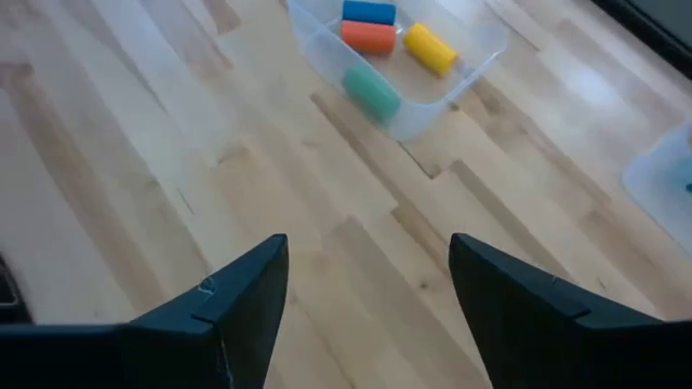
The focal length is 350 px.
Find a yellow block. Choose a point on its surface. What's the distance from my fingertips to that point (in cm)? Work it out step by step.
Where the fingertips would meet: pixel (379, 253), depth ≈ 10.9 cm
Yellow block: pixel (426, 47), depth ≈ 38.9 cm
Ahead = object depth - fingertip depth = 38.9 - 10.9 = 28.0 cm
Right of the fingertips ≈ 7.9 cm
Down from the fingertips ≈ -18.1 cm
Distance = sqrt(ahead^2 + right^2 + down^2) = sqrt(28.0^2 + 7.9^2 + (-18.1)^2) = 34.3 cm
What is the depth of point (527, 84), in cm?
42.2
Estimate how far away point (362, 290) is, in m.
0.326
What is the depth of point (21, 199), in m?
0.327
